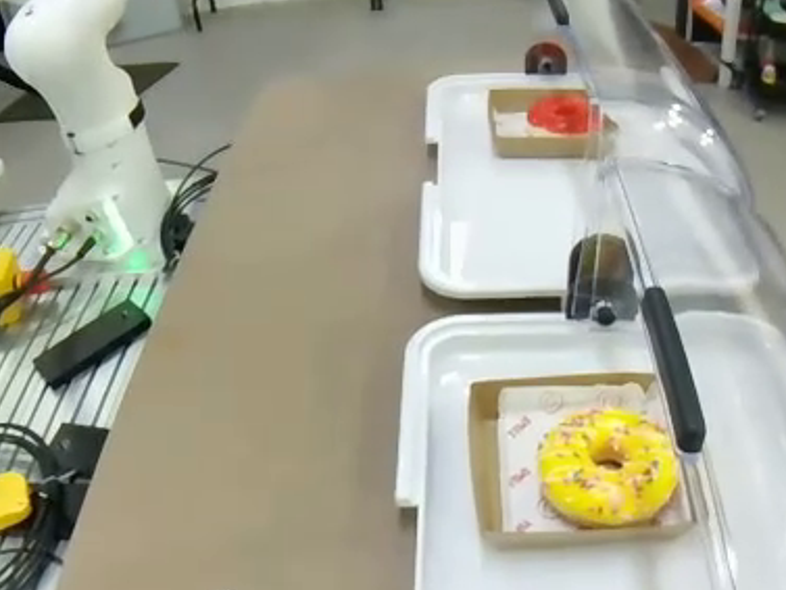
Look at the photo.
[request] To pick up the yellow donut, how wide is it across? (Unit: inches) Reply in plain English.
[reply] 3.6 inches, roughly.
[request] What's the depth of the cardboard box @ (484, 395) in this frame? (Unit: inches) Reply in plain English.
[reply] About 21.1 inches.
